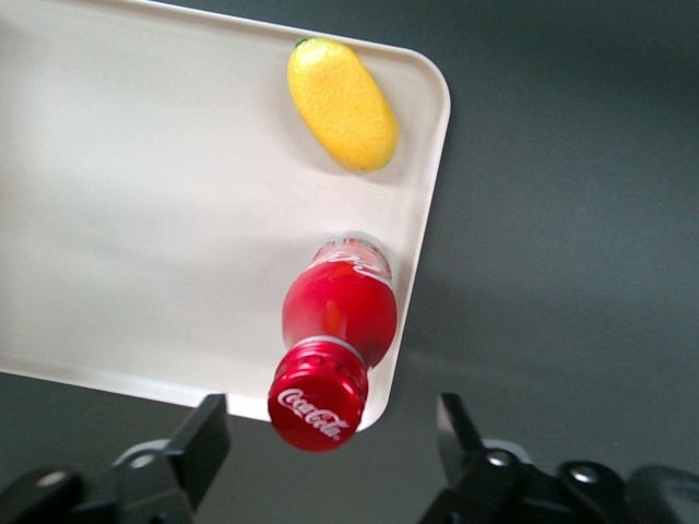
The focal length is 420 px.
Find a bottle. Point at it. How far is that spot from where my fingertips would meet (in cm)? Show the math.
Where the fingertips would meet: pixel (328, 406), depth ≈ 15.5 cm
Bottle: pixel (339, 310), depth ≈ 16.0 cm
Forward = object depth − fingertip depth = 16.0 − 15.5 = 0.5 cm
Right of the fingertips ≈ 0.4 cm
Down from the fingertips ≈ -3.5 cm
Straight-line distance = √(forward² + right² + down²) = √(0.5² + 0.4² + (-3.5)²) = 3.6 cm
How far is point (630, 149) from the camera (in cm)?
27.6
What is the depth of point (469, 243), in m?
0.292
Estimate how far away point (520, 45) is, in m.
0.265
